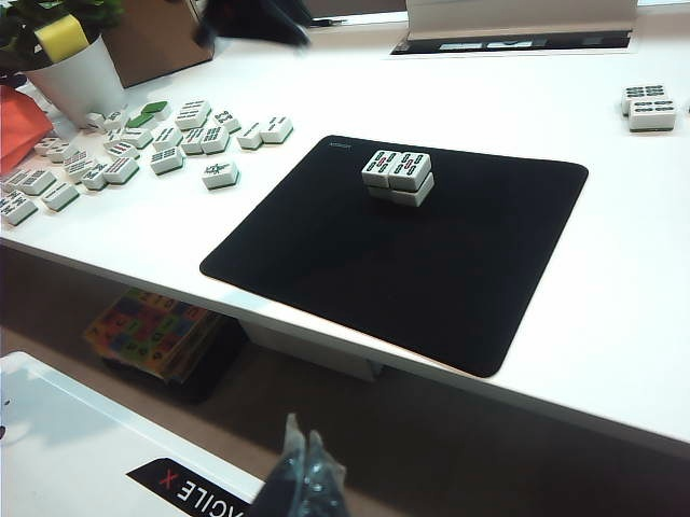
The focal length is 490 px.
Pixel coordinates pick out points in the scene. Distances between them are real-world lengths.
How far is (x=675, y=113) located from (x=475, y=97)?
0.828 feet

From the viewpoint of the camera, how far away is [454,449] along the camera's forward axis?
113.8cm

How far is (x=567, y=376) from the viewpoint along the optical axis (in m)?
0.379

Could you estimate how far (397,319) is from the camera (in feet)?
1.486

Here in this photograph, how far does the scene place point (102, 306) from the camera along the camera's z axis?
179.9cm

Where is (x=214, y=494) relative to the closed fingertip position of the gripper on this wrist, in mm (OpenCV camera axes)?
(-99, 150, 292)

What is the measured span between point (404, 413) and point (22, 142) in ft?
3.338

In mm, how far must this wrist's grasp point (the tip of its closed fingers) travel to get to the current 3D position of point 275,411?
1298

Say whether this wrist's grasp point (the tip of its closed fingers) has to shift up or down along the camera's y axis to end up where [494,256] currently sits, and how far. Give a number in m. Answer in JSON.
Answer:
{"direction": "up", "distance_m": 0.037}

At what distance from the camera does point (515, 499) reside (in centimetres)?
103.2

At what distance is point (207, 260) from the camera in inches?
23.03

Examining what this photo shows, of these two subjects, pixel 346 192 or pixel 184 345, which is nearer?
pixel 346 192

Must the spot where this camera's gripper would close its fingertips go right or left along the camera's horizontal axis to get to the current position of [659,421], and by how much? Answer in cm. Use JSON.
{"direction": "right", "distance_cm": 22.2}

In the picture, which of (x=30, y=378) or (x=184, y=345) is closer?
(x=30, y=378)

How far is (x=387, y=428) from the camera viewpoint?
1.214 meters

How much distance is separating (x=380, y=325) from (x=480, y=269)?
11.1 centimetres

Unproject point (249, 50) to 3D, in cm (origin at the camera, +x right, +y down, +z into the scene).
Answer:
(-22.1, -45.0, 107.0)

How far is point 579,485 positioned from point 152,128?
3.606 feet

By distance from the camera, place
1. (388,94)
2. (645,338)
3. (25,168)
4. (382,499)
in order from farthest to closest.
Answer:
(382,499)
(25,168)
(388,94)
(645,338)

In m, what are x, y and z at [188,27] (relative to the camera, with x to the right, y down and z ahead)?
(-0.341, -0.480, 1.030)

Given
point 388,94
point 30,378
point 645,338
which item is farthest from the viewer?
point 388,94

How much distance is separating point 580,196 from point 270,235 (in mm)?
347

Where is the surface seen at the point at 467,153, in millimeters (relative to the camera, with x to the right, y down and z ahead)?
(144, -128, 607)

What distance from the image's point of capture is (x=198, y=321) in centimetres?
135.6

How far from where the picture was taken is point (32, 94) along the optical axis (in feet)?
3.712

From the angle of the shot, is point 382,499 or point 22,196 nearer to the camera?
point 22,196

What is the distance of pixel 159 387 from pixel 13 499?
1.089 meters
